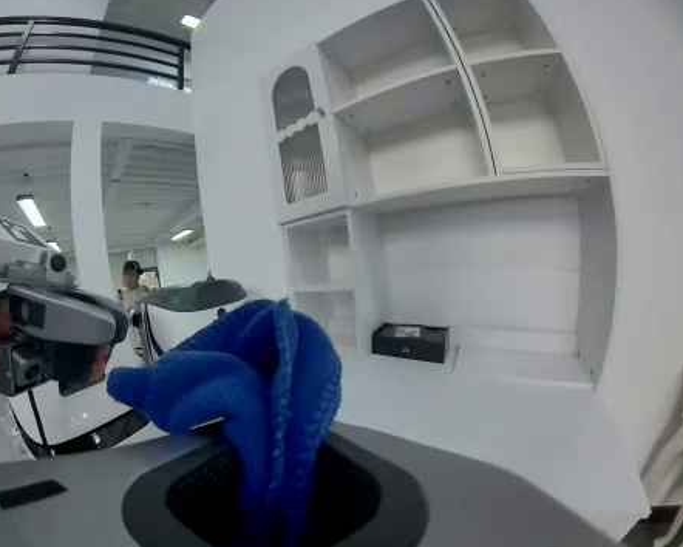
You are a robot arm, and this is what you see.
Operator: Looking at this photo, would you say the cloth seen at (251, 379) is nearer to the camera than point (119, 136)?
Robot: yes
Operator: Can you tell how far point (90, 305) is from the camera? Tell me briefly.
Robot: The distance between the lens and point (90, 305) is 4.2 in.
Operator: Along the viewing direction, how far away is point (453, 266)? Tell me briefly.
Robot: From the lens, point (453, 266) is about 32.6 in away.
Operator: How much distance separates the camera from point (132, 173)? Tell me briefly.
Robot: The distance between the lens and point (132, 173) is 71.4 in.
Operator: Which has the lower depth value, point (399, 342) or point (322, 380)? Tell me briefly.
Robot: Of point (399, 342) and point (322, 380), the camera is closer to point (322, 380).
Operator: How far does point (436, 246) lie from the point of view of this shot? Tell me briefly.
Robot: The range from the camera to point (436, 246) is 33.5 in.
